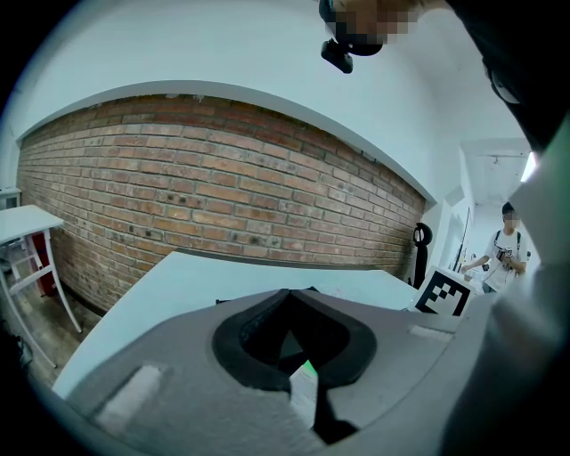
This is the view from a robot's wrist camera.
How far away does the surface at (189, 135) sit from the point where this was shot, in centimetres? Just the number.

42.9

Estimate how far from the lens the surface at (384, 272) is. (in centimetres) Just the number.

72.8

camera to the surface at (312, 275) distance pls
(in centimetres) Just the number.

55.5

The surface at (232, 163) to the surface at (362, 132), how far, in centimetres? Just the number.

59.1

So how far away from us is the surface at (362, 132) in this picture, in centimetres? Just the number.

49.5

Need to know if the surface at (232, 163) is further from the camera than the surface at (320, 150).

No

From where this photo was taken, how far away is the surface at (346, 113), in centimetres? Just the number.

45.7

